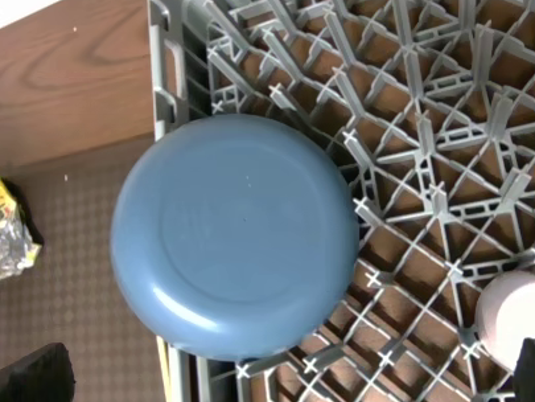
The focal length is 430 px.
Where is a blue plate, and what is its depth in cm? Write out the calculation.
Location: (235, 232)
Opposite edges: (111, 238), (357, 238)
Apparent span = 357 − 111 = 246 px
Real span ≈ 17.9 cm
Depth = focal length × real span ÷ apparent span = 430 × 17.9 ÷ 246 = 31.3 cm
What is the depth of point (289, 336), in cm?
30.7
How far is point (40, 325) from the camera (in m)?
0.50
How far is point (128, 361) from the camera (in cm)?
45.4
